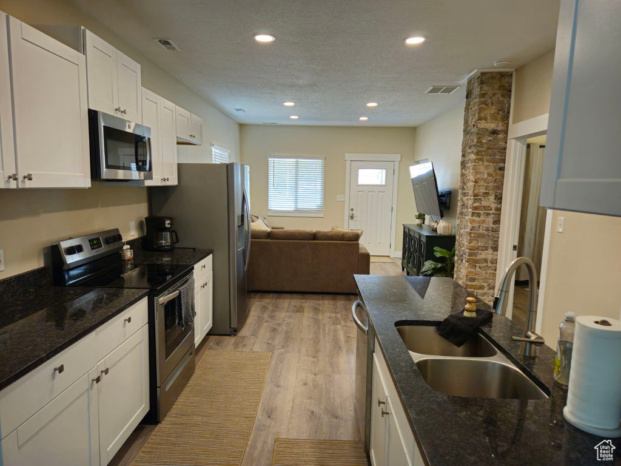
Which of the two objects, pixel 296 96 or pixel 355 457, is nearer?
pixel 355 457

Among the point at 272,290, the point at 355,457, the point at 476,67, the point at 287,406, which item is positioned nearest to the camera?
the point at 355,457

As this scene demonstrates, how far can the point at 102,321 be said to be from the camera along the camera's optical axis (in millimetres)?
1767

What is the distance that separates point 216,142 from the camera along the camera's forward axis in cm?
607

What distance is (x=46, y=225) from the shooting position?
2283mm

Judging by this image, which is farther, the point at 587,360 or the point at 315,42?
the point at 315,42

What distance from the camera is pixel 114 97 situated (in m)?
2.36

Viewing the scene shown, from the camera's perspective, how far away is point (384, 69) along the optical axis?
3732mm

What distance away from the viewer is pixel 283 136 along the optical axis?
7824 mm

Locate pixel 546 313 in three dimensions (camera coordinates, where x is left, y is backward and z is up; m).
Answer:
(-2.07, -3.31, -0.71)

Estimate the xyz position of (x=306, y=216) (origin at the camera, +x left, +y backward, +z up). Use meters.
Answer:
(0.08, -8.02, 0.35)

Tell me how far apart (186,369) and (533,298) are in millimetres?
2460

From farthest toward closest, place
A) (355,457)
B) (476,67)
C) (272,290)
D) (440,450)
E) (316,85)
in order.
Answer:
(272,290) > (316,85) > (476,67) > (355,457) > (440,450)

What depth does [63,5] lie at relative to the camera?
242 cm

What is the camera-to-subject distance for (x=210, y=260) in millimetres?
3652

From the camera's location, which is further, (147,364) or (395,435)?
(147,364)

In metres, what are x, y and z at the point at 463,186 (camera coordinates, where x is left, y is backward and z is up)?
(-1.68, -4.15, 0.51)

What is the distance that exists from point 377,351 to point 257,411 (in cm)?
126

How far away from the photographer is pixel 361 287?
2395mm

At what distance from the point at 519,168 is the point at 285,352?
2915 mm

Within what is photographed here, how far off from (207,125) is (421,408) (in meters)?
5.19

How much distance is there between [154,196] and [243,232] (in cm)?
94

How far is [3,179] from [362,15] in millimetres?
2272
